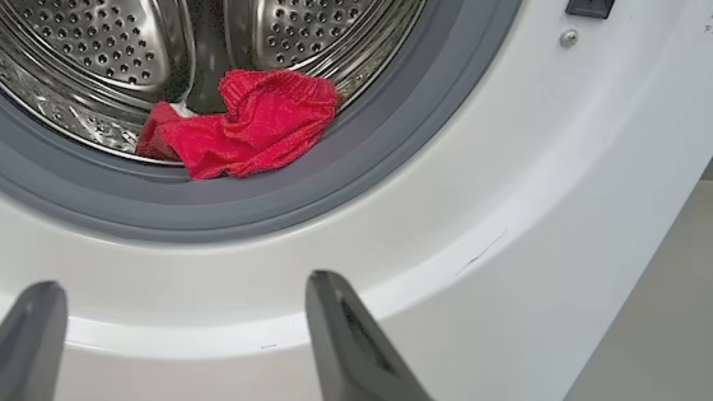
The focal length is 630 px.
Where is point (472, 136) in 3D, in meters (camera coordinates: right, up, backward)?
(0.058, 0.033, -0.342)

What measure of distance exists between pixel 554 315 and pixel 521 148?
11.7cm

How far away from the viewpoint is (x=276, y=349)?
0.38 metres

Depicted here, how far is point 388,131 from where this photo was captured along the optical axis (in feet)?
1.08

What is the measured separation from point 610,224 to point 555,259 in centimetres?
3.3

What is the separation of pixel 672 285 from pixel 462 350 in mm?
642

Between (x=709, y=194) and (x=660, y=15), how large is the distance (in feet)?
3.30

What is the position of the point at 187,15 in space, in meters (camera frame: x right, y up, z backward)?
(-0.150, 0.168, -0.543)

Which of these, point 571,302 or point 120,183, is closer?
point 120,183

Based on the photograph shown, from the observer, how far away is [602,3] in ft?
1.03

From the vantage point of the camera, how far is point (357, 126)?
1.111 feet

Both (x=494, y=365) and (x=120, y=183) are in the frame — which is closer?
(x=120, y=183)

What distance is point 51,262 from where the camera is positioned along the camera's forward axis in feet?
1.07

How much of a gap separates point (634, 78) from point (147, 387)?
1.037 ft

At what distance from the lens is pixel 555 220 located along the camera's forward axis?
364 mm

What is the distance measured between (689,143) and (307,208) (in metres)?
0.19

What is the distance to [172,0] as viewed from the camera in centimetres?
54.0

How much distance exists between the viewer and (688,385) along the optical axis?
78.3 cm

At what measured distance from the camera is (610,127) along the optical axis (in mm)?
339

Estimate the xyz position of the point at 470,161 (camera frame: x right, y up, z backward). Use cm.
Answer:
(5.8, 2.1, -34.9)
